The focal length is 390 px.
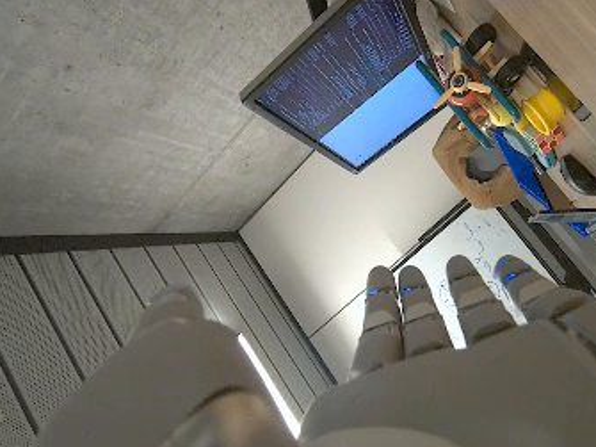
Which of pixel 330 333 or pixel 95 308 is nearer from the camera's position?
pixel 95 308

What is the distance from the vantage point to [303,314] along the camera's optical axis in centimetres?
267.0

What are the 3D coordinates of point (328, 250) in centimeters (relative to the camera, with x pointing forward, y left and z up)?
(260.8, -21.6, -17.0)

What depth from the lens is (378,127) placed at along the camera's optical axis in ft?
3.84

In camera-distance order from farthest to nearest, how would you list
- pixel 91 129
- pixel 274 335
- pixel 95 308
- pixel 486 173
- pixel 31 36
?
pixel 274 335
pixel 486 173
pixel 95 308
pixel 91 129
pixel 31 36

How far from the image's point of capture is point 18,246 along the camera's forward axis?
164.6cm

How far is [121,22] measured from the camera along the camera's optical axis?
1.26 meters

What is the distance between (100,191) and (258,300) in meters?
1.12

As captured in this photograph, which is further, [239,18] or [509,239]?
[509,239]

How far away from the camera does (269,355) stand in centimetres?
226.5

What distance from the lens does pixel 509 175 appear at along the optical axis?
181.4 centimetres

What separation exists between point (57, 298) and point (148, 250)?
0.58 meters

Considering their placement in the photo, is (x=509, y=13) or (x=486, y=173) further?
(x=486, y=173)

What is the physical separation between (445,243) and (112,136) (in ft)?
5.28

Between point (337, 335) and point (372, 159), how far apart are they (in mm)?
1514

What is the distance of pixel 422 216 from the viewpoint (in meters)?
2.34

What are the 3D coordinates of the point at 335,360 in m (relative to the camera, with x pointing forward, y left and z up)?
(2.552, -0.260, -0.841)

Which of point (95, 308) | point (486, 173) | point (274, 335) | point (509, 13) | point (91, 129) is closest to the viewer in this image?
point (509, 13)

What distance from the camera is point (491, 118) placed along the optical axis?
1011 mm

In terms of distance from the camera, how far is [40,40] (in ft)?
3.84

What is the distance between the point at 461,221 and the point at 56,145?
1800mm

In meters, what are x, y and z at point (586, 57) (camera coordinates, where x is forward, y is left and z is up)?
(0.465, -0.359, 0.188)

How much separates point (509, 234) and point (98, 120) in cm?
186.7
